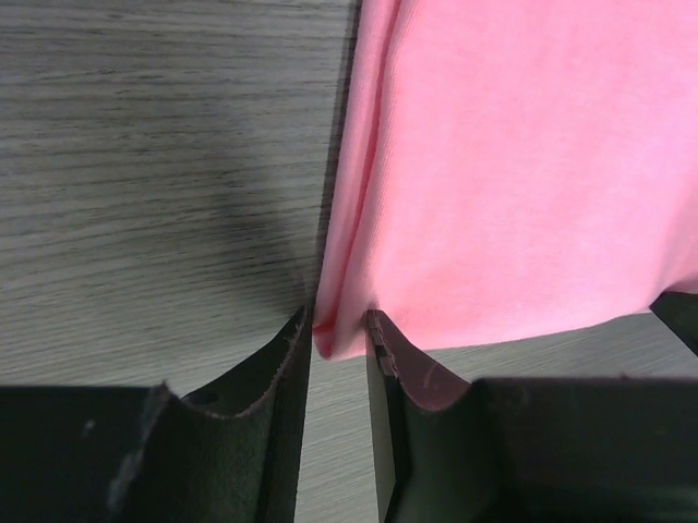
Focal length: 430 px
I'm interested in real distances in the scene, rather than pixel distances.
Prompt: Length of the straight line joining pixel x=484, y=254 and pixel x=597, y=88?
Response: about 6.5 cm

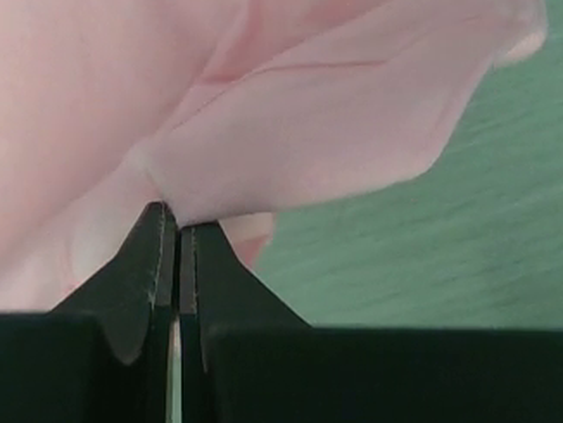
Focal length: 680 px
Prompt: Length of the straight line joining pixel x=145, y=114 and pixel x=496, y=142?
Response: about 17.0 cm

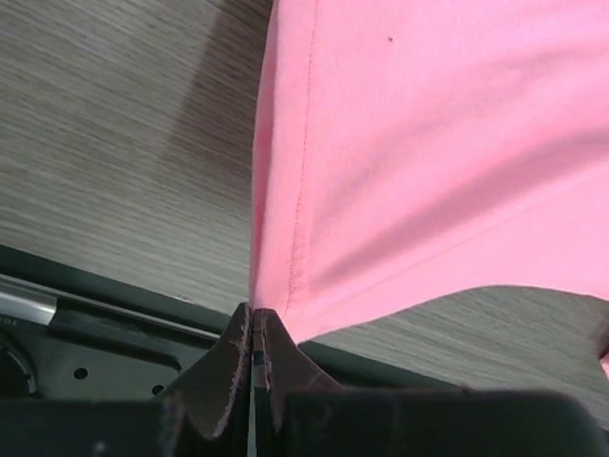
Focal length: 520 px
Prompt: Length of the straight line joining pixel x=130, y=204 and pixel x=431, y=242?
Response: about 16.5 cm

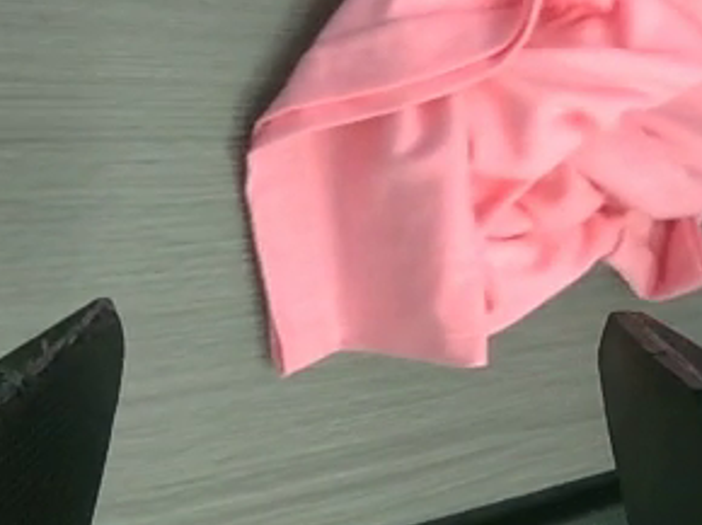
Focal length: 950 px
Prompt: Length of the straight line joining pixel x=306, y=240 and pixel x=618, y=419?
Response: about 22.1 cm

